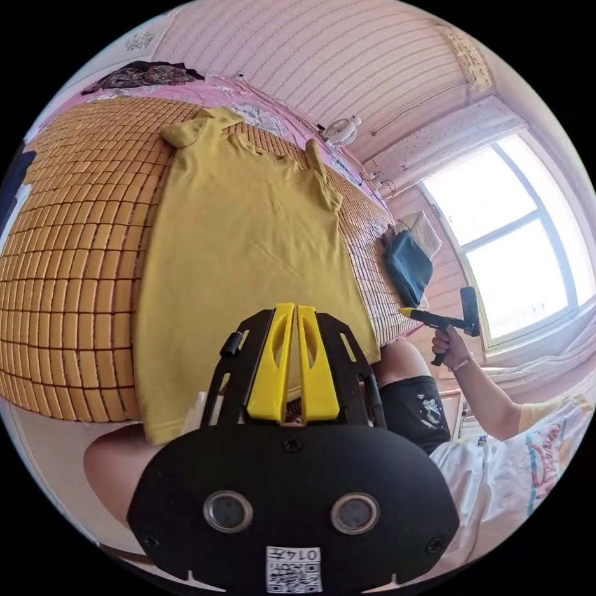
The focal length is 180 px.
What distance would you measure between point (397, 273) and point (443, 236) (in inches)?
57.79

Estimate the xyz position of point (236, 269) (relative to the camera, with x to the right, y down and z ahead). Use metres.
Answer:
(-0.095, -0.044, 0.266)

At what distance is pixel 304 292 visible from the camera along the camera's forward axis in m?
0.339

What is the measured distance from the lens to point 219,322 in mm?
228

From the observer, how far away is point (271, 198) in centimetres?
37.9

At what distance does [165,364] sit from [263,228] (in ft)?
0.923

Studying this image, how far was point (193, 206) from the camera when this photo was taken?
0.810 ft

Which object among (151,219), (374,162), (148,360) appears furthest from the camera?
(374,162)

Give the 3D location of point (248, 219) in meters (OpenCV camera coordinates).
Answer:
(-0.094, -0.149, 0.313)

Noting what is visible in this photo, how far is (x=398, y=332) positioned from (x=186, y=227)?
2.316 ft

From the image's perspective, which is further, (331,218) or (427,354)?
(427,354)

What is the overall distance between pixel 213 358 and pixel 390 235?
2.969ft

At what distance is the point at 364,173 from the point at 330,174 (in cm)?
82.8

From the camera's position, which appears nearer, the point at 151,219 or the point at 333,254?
the point at 151,219

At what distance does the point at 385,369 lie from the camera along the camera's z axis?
1.435 ft

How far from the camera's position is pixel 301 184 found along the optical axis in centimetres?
49.7

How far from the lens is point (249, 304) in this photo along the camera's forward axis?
0.262 meters

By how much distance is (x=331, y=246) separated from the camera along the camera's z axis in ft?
1.504

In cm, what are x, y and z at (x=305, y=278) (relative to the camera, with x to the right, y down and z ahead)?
(1.5, -3.8, 35.4)

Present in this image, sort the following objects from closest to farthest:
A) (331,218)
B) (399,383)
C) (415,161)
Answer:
(399,383) → (331,218) → (415,161)

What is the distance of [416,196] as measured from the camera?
1597mm

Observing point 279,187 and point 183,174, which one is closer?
point 183,174

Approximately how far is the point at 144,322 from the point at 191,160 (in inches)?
12.15
